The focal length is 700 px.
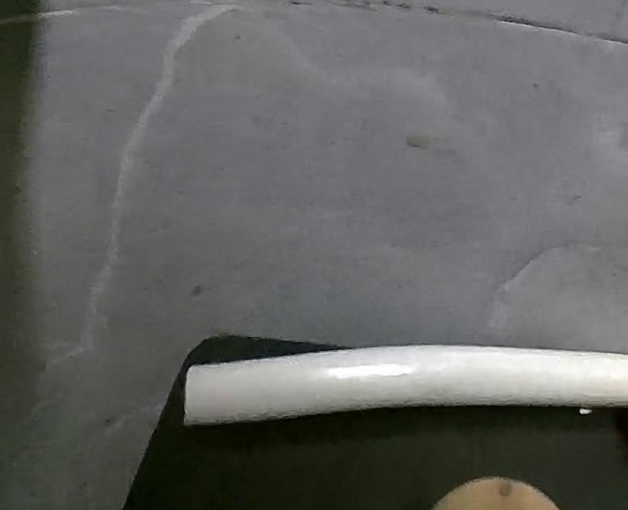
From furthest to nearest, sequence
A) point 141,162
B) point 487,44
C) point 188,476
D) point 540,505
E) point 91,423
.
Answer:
point 91,423, point 141,162, point 188,476, point 487,44, point 540,505

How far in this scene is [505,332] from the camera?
0.878 feet

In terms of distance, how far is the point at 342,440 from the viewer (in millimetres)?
243

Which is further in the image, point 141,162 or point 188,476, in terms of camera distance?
point 141,162

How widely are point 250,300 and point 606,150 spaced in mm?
148

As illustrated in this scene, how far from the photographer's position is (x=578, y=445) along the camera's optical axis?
238mm

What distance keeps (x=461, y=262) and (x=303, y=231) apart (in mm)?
59

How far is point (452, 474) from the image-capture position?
230 mm

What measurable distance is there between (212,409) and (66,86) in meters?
0.129

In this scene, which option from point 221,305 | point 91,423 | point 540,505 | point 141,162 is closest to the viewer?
point 540,505

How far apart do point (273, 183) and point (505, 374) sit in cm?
10.9

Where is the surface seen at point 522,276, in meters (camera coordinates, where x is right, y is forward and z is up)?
(0.077, 0.251, -0.007)

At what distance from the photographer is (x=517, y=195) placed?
234 millimetres

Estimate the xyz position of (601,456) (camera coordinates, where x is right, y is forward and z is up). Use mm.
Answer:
(106, 235, -72)

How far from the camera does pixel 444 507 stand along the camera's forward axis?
0.182 meters

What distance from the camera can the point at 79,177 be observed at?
0.853 ft

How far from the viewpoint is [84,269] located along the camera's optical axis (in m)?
0.287

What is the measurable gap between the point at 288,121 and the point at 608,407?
16.2 cm

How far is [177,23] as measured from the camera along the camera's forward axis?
0.219 meters

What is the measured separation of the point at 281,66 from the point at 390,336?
0.390 feet

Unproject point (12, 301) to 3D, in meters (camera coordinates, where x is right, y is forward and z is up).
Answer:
(-0.140, 0.304, -0.014)

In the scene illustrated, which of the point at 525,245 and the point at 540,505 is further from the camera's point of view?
the point at 525,245
